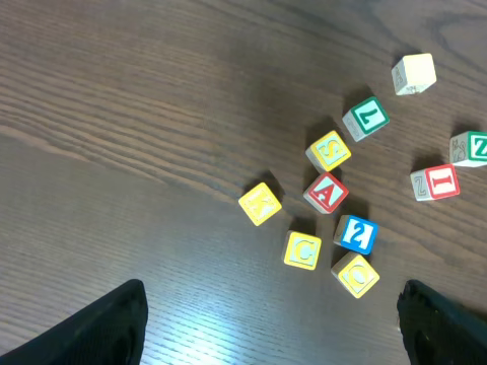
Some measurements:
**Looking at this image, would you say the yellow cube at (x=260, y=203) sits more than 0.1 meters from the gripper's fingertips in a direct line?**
yes

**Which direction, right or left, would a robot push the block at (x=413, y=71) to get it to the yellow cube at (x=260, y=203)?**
left

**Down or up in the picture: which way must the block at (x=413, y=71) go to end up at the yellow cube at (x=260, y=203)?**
down

